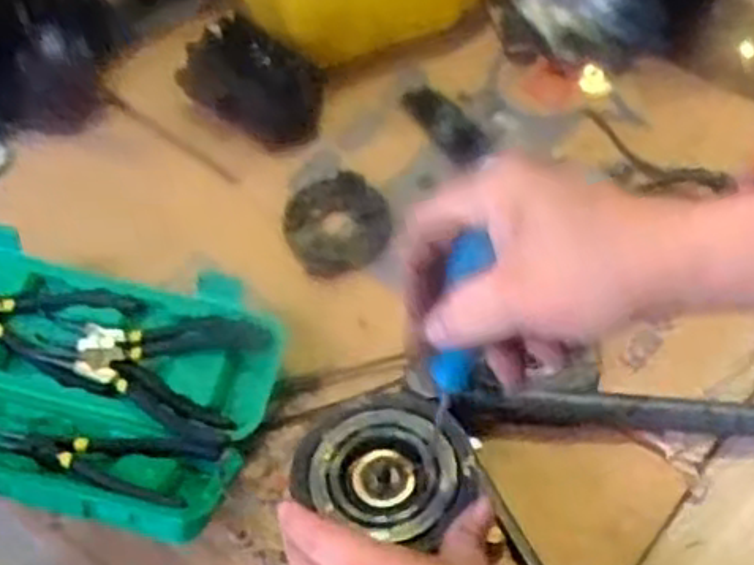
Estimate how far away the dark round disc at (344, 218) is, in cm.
88.2
